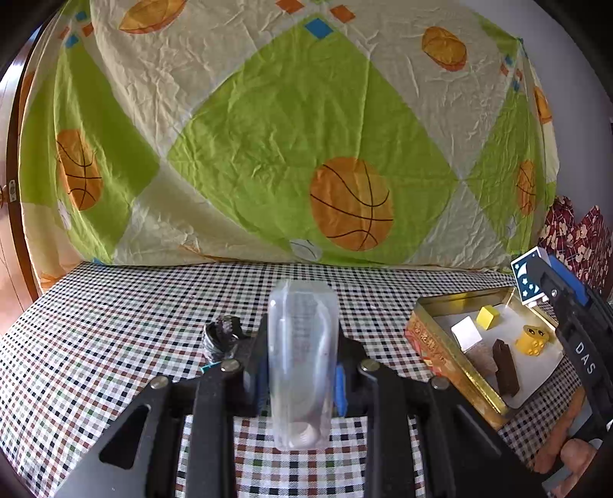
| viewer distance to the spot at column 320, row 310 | 7.7 cm |
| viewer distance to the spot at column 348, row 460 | 13.3 cm |
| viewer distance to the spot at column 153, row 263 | 37.3 cm |
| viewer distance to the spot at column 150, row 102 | 24.9 cm |
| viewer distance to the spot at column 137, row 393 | 16.0 cm |
